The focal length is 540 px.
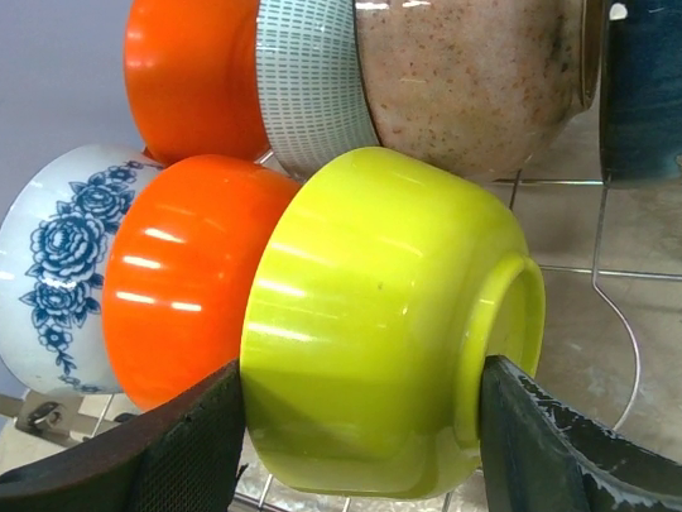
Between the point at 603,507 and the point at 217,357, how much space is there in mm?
144

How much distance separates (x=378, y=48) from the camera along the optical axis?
169mm

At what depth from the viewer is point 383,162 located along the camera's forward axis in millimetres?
153

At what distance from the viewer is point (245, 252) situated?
188 mm

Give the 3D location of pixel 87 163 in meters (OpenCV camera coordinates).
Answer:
(-0.102, -0.037, 0.233)

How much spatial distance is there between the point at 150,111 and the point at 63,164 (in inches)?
2.07

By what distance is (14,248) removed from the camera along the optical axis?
21.3 cm

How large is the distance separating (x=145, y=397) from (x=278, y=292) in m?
0.09

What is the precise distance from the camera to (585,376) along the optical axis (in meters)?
0.23

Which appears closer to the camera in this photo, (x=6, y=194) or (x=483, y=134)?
(x=483, y=134)

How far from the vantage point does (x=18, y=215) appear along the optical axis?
21.6cm

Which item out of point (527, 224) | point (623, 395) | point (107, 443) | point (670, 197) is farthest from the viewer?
point (527, 224)

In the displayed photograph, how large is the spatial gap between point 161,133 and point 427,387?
20.0 centimetres

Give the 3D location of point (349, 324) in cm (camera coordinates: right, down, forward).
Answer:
(0.2, 1.6, 12.6)

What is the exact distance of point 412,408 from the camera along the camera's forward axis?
126 mm

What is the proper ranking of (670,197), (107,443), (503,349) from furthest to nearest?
(670,197) → (503,349) → (107,443)

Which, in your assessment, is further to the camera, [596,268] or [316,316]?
[596,268]

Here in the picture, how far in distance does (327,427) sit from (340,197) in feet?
0.19

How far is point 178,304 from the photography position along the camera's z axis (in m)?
0.18

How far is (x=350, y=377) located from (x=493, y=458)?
37 mm

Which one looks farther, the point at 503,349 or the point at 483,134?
the point at 483,134

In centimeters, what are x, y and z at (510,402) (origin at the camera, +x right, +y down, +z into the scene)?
(3.4, 2.9, 10.5)

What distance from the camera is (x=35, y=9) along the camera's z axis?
0.41m
